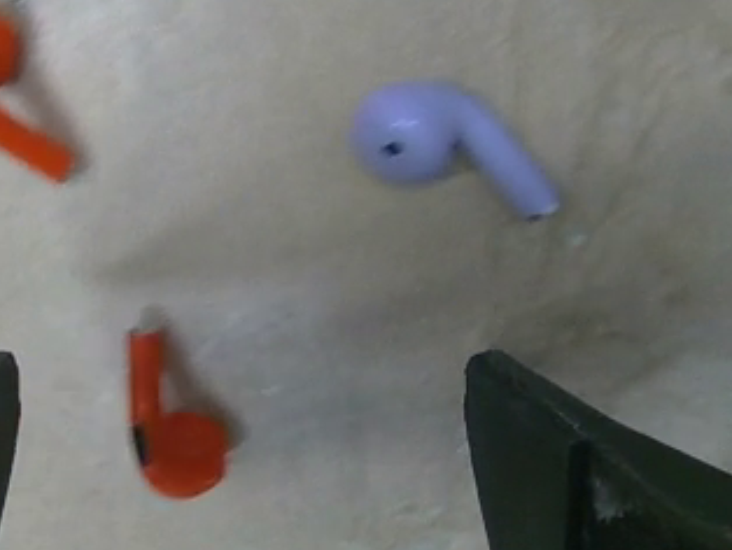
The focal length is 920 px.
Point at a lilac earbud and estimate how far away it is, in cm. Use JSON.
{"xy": [411, 124], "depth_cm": 13.5}
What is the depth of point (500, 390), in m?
0.131
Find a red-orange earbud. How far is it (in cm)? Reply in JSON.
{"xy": [183, 443], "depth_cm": 16.6}
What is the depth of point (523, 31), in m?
0.135
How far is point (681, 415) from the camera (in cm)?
15.3
